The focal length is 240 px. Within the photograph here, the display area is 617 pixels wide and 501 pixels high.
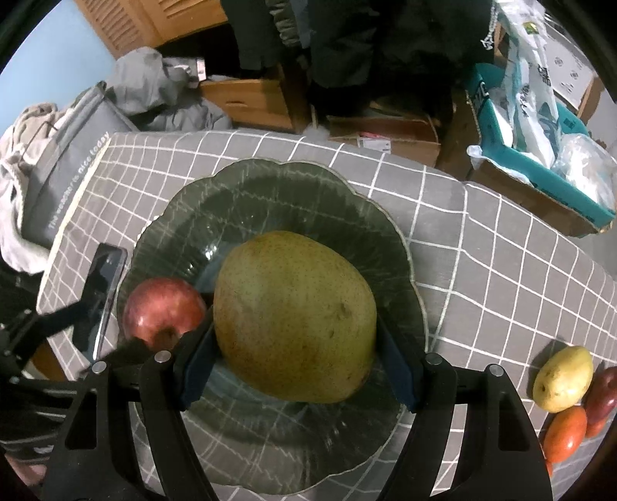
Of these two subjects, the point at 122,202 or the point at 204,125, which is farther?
the point at 204,125

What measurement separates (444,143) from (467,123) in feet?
0.44

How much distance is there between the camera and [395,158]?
0.613 ft

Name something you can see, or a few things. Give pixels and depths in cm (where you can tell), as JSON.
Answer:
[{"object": "small yellow pear", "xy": [563, 378]}, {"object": "dark glass plate", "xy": [270, 185]}, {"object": "red apple", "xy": [164, 310], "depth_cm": 14.6}, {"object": "orange-red fruit", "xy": [565, 434]}, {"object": "big green-yellow pear", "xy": [295, 316], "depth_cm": 8.1}]

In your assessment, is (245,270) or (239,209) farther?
(239,209)

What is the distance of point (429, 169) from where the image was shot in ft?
0.57

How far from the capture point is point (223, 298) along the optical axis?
9.0 cm

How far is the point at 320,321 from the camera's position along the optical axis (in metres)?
0.08

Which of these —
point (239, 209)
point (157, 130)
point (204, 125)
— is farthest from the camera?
point (204, 125)

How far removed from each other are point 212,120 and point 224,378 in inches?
30.02

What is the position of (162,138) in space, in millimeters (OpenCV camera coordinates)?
(-188, -154, 265)

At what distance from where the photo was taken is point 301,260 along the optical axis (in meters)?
0.09

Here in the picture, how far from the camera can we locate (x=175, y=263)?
20.7 centimetres

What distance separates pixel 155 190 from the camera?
259 mm

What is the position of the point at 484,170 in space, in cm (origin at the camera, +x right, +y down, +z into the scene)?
(27.3, -11.5, 25.6)

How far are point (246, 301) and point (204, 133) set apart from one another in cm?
24.6

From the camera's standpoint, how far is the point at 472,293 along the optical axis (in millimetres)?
138
